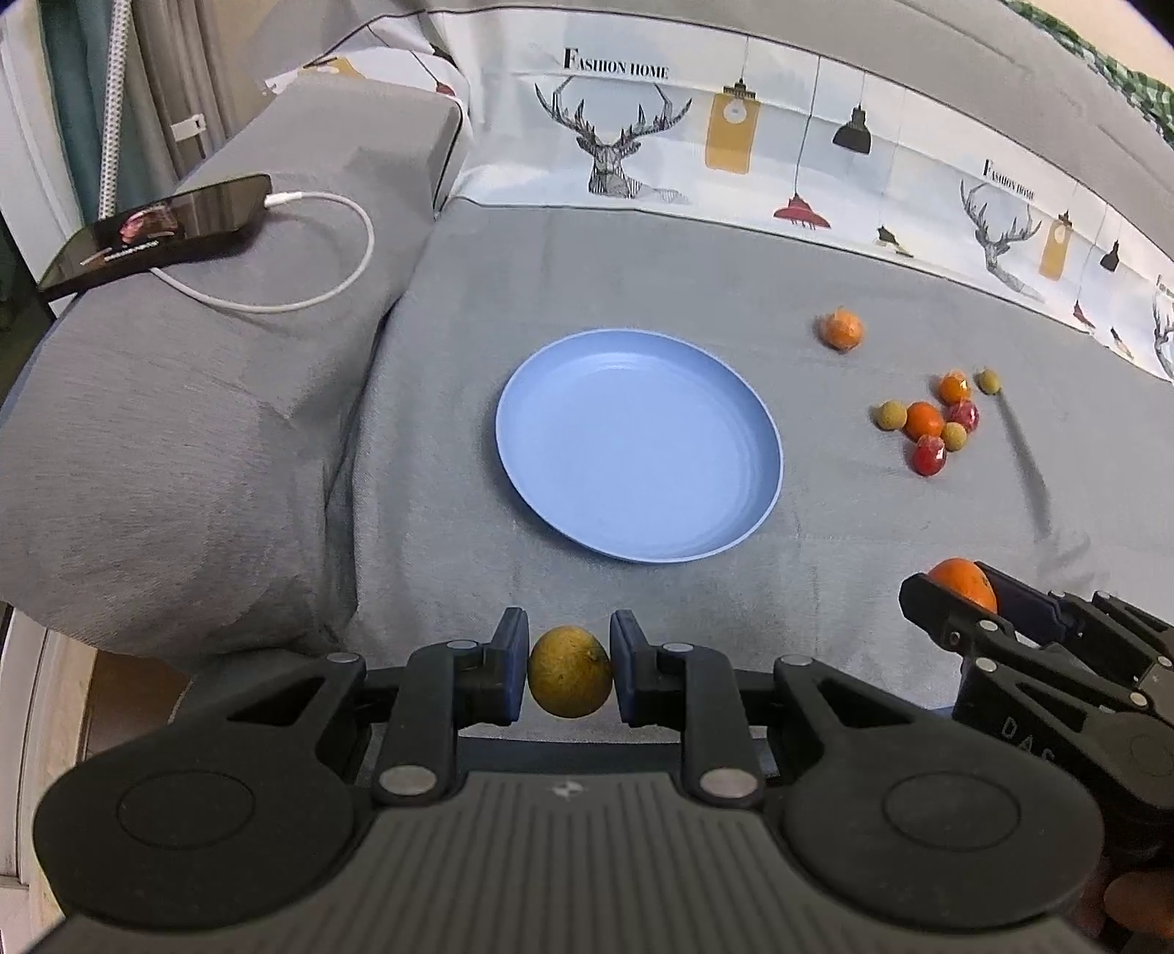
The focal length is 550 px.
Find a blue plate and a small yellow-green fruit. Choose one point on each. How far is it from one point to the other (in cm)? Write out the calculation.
Blue plate: at (629, 439), depth ≈ 38.0 cm
Small yellow-green fruit: at (890, 415), depth ≈ 41.2 cm
Offset across the image ≈ 23.6 cm
Depth offset = 41.2 − 38.0 = 3.2 cm
Straight-line distance = √(offset across the image² + depth offset²) = √(23.6² + 3.2²) = 23.8 cm
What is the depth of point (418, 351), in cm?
39.6
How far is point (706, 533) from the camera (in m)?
0.345
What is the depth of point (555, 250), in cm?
50.7
